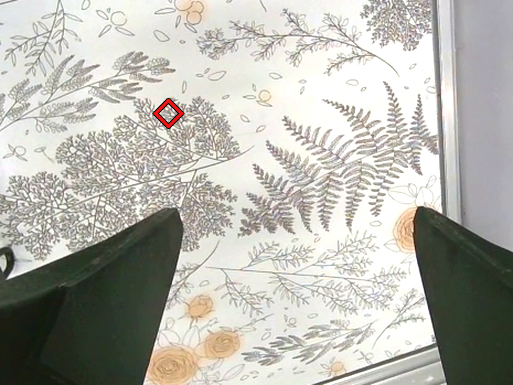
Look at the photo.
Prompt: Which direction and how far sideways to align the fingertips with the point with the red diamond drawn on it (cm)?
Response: 8.0 cm left

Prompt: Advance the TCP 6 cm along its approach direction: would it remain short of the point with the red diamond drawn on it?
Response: Yes

